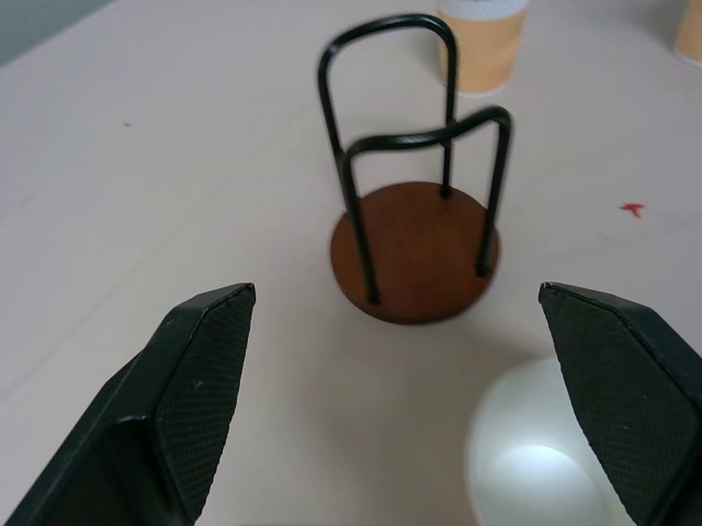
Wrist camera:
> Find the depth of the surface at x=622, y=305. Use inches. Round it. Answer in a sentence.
Along the camera's viewing axis, the surface at x=622, y=305 is 3 inches out.
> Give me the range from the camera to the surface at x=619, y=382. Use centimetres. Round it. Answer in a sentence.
Measured from the camera, the surface at x=619, y=382 is 7 centimetres away.
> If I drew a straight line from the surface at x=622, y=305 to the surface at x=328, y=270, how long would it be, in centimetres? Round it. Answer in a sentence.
The Euclidean distance from the surface at x=622, y=305 to the surface at x=328, y=270 measures 21 centimetres.
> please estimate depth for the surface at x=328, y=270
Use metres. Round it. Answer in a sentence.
The surface at x=328, y=270 lies at roughly 0.28 metres from the camera.
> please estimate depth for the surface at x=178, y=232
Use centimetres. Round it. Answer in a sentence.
In camera coordinates, the surface at x=178, y=232 has a depth of 32 centimetres.
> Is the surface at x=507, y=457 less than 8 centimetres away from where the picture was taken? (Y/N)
N
